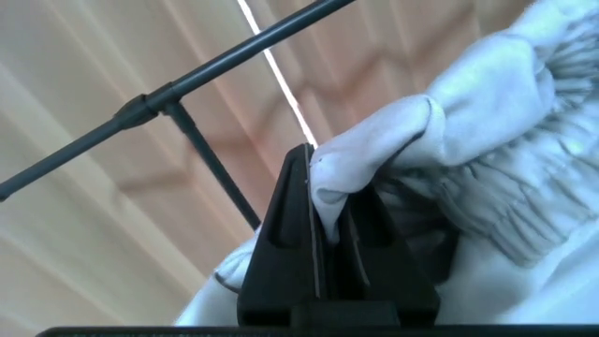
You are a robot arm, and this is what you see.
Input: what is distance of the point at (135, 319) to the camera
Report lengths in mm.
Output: 879 mm.
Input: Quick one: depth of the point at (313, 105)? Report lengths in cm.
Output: 63.7 cm.
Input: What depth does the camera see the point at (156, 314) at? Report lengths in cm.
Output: 87.9 cm.
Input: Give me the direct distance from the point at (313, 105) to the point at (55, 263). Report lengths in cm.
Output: 72.4 cm.
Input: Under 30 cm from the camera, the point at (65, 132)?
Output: No.
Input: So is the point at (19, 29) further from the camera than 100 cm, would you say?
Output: No.
